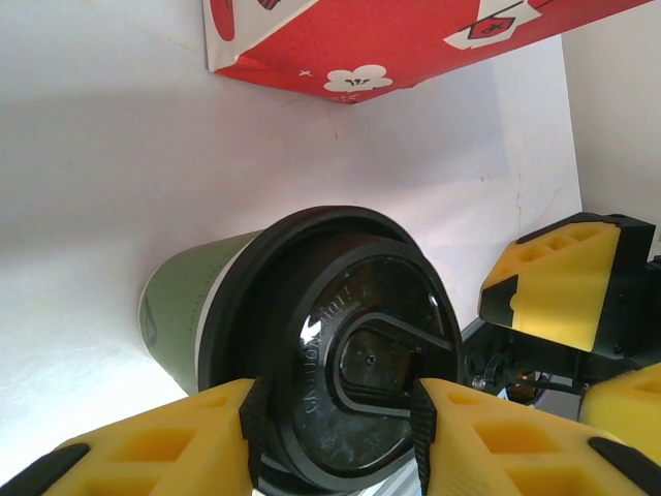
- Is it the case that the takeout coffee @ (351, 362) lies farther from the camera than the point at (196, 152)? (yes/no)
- no
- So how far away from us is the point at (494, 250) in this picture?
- ~0.416 m
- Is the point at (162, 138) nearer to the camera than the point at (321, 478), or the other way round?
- the point at (321, 478)
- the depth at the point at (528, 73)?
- ~0.470 m
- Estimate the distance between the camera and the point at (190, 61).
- ~0.208 m
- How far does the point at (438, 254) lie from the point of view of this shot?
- ~0.350 m
